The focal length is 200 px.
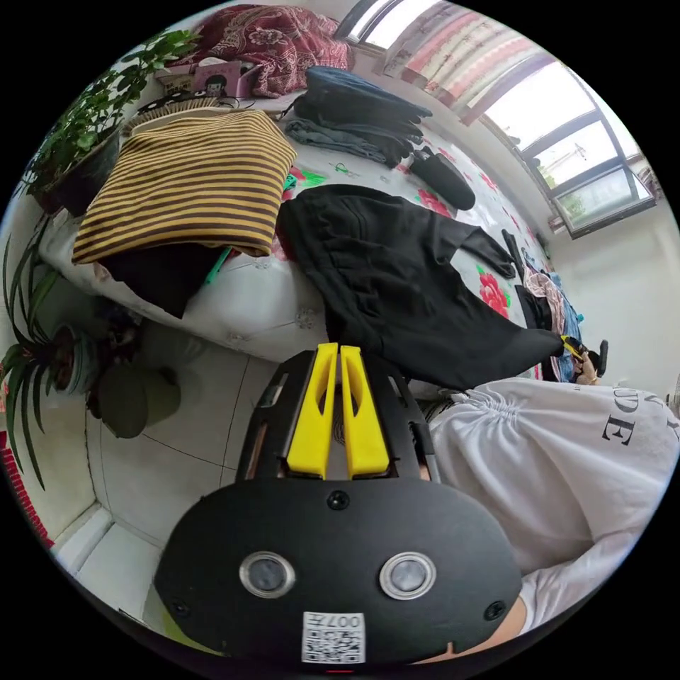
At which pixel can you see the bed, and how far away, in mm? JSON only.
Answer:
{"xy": [255, 312], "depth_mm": 275}

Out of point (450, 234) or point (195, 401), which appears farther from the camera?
point (195, 401)

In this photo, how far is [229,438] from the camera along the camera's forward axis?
88.6cm

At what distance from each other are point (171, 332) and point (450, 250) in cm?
129.0

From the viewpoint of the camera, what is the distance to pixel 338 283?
306 mm

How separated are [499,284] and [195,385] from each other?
1452 mm

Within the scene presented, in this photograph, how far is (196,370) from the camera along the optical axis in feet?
2.863

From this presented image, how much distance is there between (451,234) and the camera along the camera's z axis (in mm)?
492

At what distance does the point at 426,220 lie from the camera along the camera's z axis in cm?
44.5

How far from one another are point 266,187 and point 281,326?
198 mm

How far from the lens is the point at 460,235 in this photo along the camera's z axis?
0.516m

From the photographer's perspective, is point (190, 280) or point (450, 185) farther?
point (450, 185)

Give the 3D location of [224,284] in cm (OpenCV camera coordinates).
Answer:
(-17.8, -9.2, 26.2)

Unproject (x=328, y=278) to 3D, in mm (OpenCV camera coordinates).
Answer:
(-22, -106, 305)

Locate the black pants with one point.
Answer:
[397, 283]

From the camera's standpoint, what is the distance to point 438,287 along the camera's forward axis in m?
0.418

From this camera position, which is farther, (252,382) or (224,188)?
(252,382)

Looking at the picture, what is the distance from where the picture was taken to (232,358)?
95.6 centimetres

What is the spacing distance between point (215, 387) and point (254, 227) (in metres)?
0.959
